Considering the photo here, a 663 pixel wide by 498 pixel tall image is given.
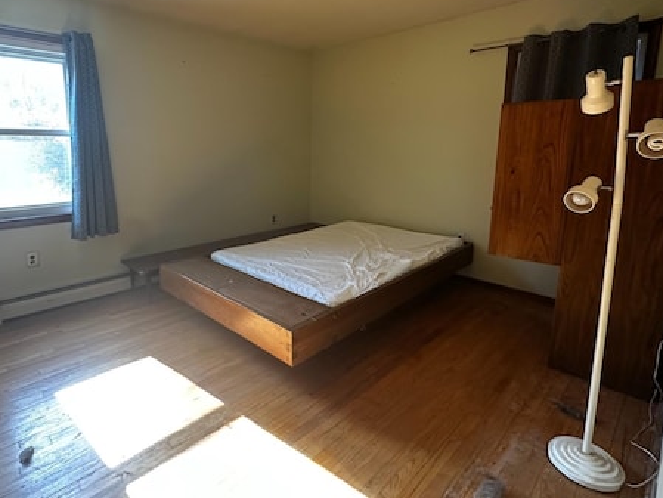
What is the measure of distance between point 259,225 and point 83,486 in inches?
121

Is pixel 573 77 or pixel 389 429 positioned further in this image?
pixel 573 77

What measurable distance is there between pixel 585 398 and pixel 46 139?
3.83m

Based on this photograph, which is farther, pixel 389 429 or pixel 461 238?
pixel 461 238

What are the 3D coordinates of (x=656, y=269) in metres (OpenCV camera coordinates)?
(1.56, 0.08, 1.98)

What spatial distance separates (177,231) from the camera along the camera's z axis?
3.44 m

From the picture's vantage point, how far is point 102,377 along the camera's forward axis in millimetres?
2032

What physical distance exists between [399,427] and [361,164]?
2934mm

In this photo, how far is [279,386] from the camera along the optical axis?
2.08 m

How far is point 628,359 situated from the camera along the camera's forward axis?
2130 mm

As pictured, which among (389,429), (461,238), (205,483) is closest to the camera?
(205,483)

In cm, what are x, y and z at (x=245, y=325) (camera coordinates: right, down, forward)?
(-52, 44, 216)

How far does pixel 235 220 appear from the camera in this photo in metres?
3.97

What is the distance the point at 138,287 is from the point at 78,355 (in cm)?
99

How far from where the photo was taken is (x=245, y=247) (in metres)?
3.10

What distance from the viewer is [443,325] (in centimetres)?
283

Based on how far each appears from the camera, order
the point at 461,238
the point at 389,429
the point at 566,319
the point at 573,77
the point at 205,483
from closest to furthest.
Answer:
the point at 205,483 → the point at 389,429 → the point at 566,319 → the point at 573,77 → the point at 461,238

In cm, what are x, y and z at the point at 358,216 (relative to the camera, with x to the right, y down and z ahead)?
(28, -41, 433)

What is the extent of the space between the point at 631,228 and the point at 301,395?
6.10 ft

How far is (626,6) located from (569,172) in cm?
152

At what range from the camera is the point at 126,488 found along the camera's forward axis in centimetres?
144

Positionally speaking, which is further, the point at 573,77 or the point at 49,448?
the point at 573,77

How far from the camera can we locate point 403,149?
3.79 metres
